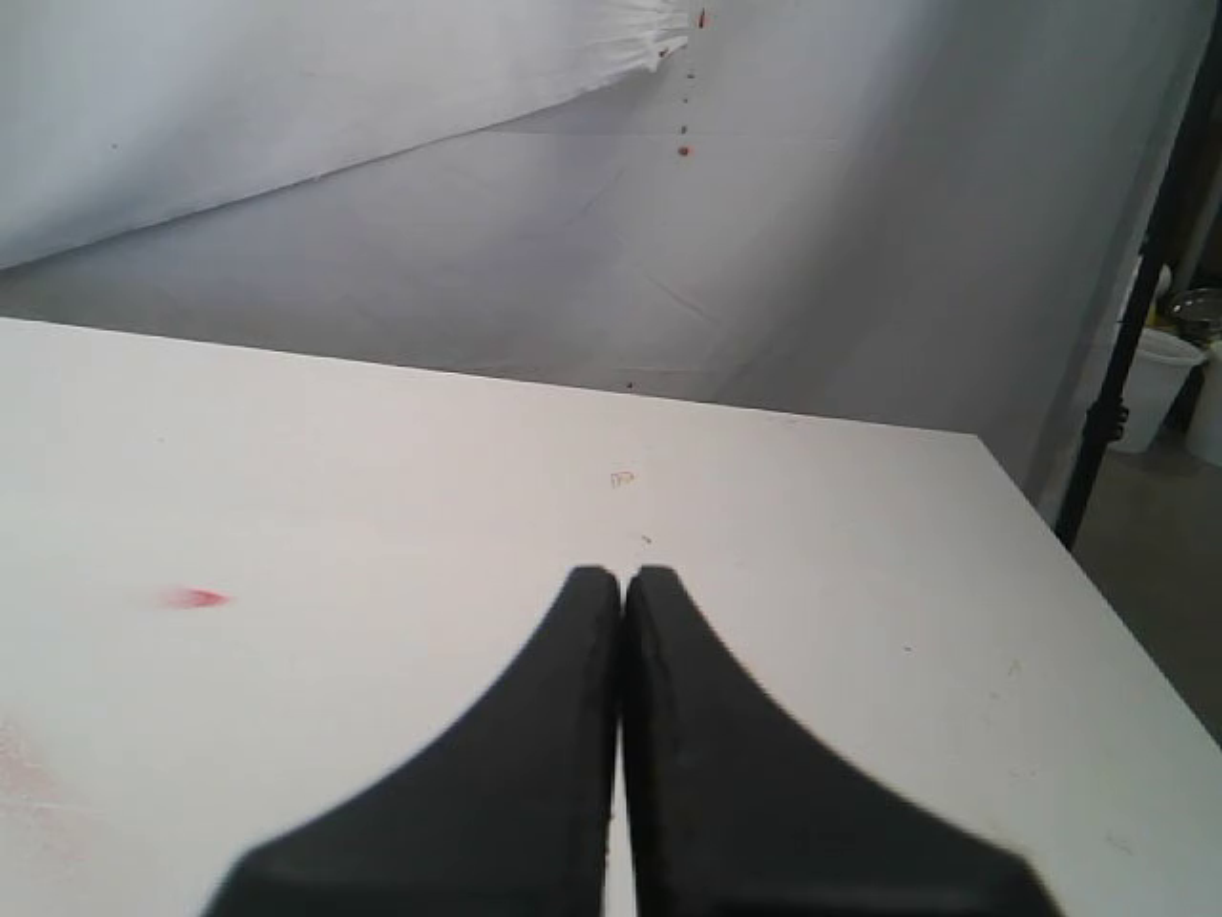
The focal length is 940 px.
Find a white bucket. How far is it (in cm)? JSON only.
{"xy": [1165, 358], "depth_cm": 242.6}
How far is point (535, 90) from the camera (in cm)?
89.6
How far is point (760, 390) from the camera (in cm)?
103.6
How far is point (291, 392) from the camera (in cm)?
65.1
